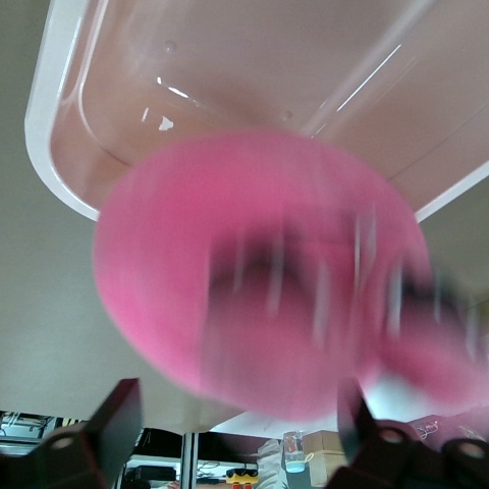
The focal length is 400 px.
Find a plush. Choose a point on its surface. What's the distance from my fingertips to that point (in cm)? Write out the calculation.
Where the fingertips would meet: pixel (238, 389), depth ≈ 16.4 cm
Plush: pixel (239, 403), depth ≈ 15.9 cm
Forward = object depth − fingertip depth = 15.9 − 16.4 = -0.5 cm
Right of the fingertips ≈ 0.1 cm
Down from the fingertips ≈ 0.4 cm
Straight-line distance = √(forward² + right² + down²) = √((-0.5)² + 0.1² + 0.4²) = 0.6 cm
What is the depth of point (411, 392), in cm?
16.2
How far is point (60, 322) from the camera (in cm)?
66.1
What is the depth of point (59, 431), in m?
0.114
